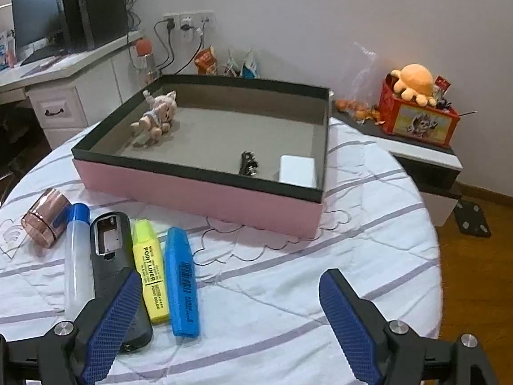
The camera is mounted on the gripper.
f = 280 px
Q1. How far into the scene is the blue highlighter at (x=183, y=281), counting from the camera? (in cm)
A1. 21.0cm

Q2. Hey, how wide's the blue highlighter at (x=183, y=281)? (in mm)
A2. 24mm

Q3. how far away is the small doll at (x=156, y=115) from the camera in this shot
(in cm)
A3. 36.0cm

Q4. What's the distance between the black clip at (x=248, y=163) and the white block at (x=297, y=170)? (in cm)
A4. 5.8cm

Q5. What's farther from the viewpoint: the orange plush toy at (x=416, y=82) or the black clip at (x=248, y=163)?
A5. the orange plush toy

